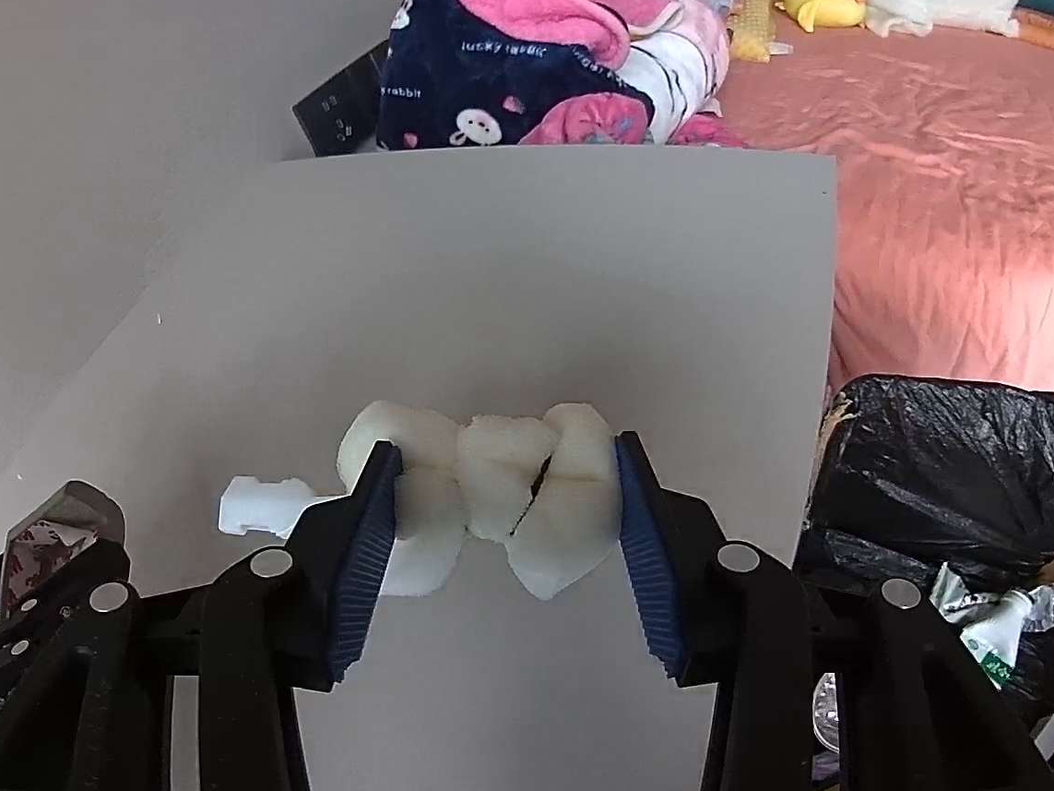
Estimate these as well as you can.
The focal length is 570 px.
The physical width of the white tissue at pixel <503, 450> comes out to 1.7 centimetres.
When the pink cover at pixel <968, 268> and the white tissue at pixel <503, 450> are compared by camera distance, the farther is the pink cover.
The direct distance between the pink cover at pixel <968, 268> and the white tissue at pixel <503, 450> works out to 72.4 centimetres.
